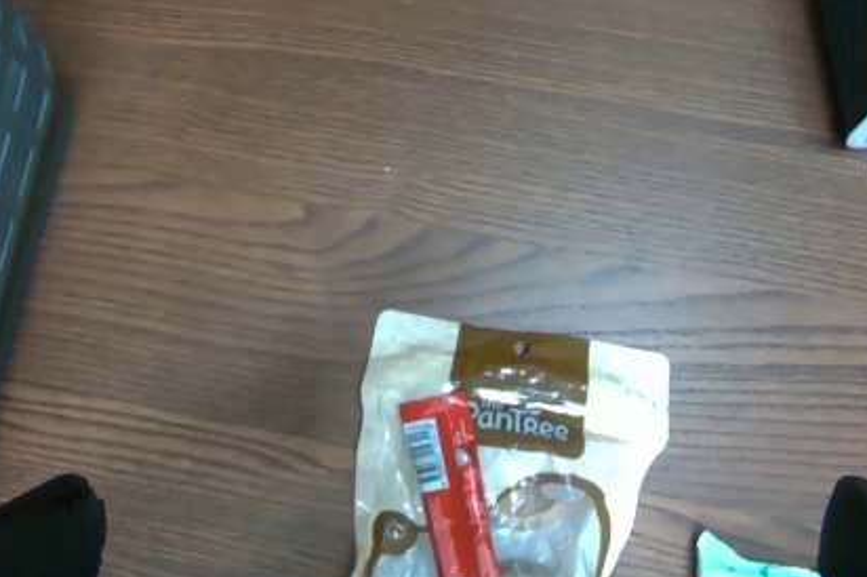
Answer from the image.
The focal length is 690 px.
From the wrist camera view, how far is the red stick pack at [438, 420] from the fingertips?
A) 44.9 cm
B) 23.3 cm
B)
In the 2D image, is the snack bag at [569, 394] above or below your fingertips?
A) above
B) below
A)
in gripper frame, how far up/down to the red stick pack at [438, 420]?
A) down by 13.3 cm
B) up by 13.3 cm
A)
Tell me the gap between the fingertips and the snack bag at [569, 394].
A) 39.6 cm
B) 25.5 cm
B)
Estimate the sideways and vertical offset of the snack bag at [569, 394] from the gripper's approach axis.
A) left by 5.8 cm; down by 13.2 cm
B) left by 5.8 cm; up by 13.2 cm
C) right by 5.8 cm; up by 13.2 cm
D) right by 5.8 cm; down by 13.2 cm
D)
